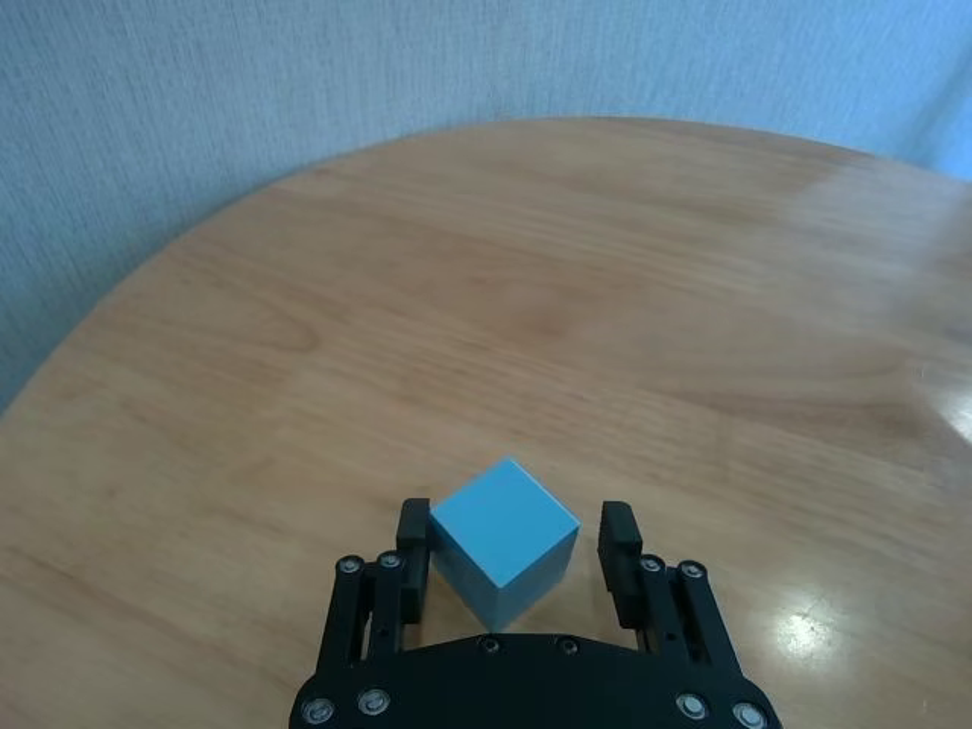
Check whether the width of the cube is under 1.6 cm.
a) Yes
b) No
b)
